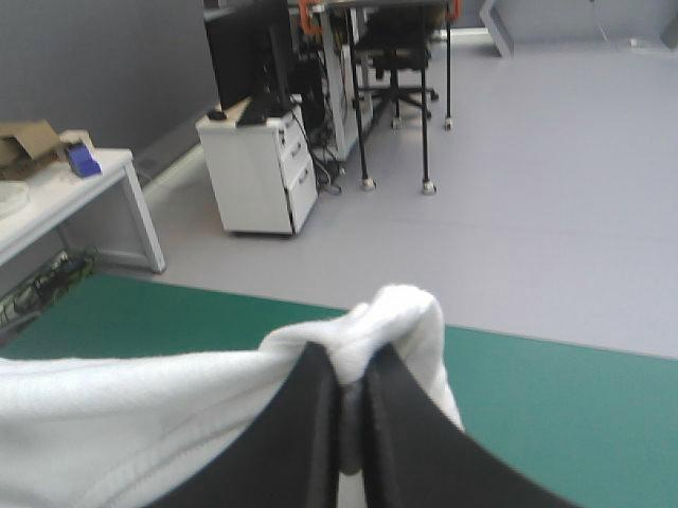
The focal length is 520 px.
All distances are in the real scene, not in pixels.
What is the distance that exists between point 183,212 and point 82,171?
3.112ft

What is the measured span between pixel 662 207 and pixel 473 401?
2206 mm

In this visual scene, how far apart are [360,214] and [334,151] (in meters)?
0.62

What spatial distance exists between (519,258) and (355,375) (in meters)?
2.30

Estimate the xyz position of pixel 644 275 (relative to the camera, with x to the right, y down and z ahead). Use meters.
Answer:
(1.206, 0.182, 2.079)

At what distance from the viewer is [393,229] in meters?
2.59

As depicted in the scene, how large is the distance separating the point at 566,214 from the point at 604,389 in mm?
1925

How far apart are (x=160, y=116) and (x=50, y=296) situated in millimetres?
1435

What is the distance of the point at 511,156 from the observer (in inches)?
123.19

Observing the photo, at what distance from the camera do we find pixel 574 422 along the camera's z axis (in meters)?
0.71

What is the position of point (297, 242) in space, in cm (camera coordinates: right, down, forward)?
(-20.2, 6.6, 259.0)

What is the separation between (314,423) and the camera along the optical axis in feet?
0.26

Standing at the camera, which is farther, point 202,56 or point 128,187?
point 202,56

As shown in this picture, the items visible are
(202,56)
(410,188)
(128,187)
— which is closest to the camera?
(128,187)

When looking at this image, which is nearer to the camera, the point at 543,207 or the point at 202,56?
the point at 543,207

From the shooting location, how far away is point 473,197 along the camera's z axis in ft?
9.04

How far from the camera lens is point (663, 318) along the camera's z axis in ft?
6.15

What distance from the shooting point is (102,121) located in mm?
2936

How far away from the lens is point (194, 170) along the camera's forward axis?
135.50 inches

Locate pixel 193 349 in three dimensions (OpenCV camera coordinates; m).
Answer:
(-0.246, 0.205, 0.893)

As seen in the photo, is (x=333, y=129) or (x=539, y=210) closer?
(x=539, y=210)

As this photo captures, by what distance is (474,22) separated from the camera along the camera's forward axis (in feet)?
15.95

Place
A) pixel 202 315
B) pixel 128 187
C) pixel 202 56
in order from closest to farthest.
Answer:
pixel 202 315 < pixel 128 187 < pixel 202 56
